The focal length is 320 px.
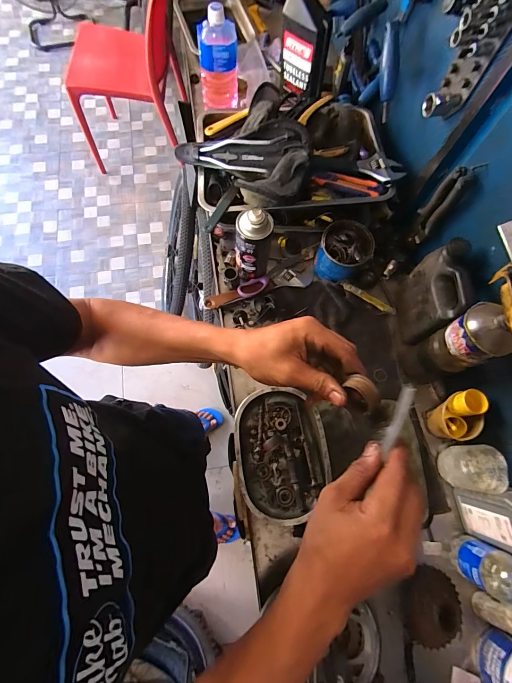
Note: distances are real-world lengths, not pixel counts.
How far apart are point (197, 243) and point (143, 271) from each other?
484 mm

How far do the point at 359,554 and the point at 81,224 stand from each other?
1.924 m

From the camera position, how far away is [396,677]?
506 mm

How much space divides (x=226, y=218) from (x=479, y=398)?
54.5cm

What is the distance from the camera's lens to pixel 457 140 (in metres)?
0.528

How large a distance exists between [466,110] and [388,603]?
2.637 feet

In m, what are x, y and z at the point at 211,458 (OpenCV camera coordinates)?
(-0.188, 0.501, 1.379)

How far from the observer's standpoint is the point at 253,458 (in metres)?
0.568

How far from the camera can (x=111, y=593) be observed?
0.746ft

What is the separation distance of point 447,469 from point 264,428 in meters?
0.324

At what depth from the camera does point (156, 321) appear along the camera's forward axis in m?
0.389

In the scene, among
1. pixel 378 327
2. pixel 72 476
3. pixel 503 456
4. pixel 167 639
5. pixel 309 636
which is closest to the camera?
pixel 72 476

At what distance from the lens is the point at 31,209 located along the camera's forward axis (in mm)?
1716

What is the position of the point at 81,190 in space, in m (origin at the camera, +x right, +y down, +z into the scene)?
(-0.951, -0.825, 1.762)

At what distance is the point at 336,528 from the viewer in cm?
26.2

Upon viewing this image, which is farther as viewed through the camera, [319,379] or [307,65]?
[307,65]

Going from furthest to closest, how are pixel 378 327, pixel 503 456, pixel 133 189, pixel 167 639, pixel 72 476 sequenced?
1. pixel 133 189
2. pixel 167 639
3. pixel 378 327
4. pixel 503 456
5. pixel 72 476

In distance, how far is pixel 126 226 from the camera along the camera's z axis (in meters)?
1.719

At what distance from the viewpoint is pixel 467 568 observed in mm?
500

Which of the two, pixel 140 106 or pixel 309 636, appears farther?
pixel 140 106

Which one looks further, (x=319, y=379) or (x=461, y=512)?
(x=461, y=512)

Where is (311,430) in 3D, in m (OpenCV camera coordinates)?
(0.098, 0.157, 0.569)

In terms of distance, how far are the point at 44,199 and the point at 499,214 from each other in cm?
203.8
